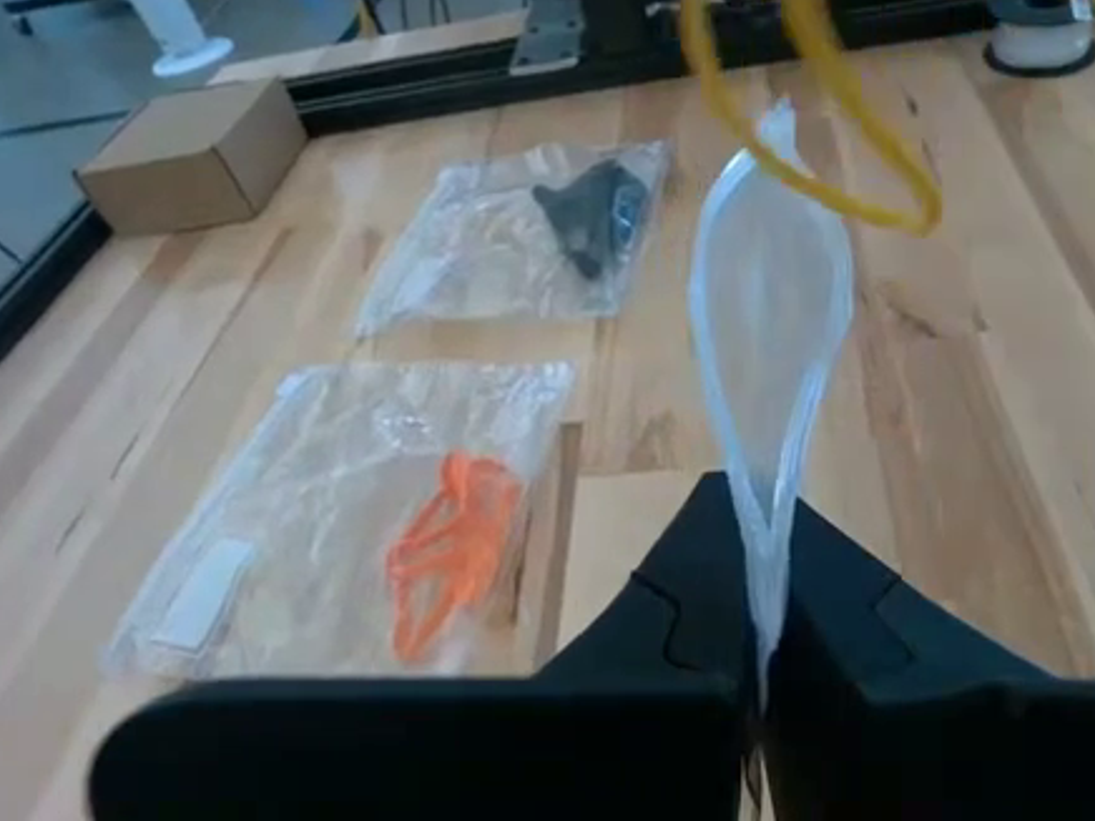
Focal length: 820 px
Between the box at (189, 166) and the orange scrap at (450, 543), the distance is 13.9 in.
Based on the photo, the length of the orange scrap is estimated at 3.1 in.
